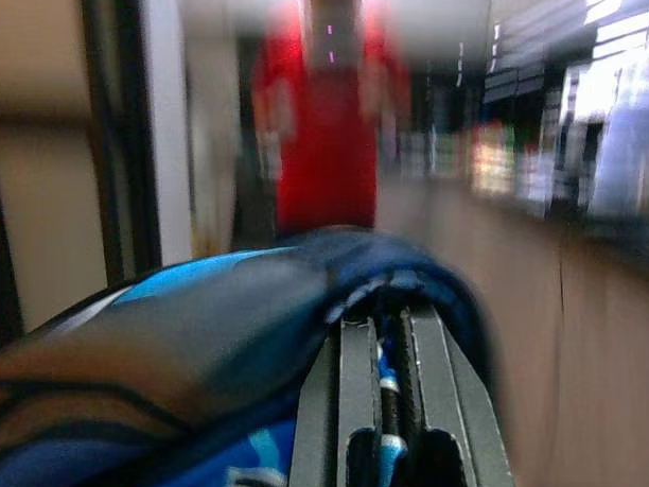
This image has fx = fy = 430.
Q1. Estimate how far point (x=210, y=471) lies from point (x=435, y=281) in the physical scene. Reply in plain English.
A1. Approximately 6.0cm.

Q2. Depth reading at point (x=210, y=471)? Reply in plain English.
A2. I'd say 8.2cm.

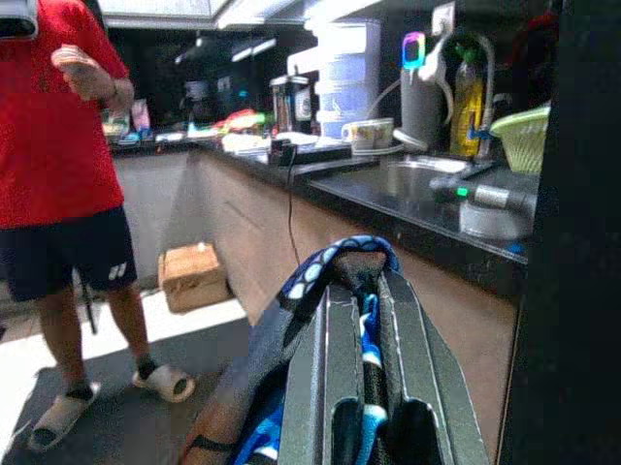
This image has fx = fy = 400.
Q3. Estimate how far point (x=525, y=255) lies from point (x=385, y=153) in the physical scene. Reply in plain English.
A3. Approximately 92.5cm.

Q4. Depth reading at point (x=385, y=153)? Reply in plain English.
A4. I'd say 128.6cm.

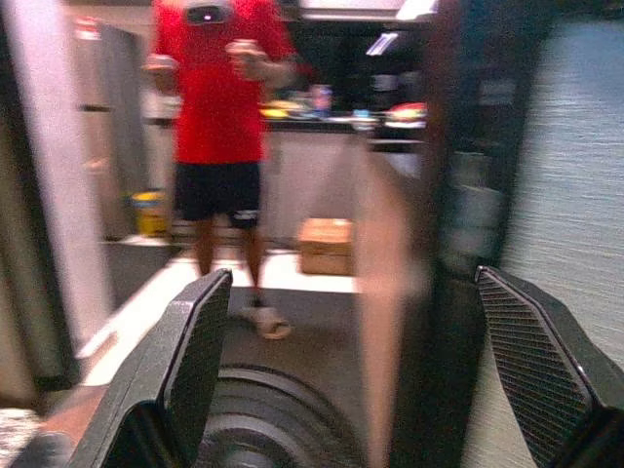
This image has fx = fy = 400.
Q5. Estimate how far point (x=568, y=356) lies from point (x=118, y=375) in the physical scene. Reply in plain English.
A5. Approximately 8.5cm.

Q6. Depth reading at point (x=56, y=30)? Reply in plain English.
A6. I'd say 102.5cm.

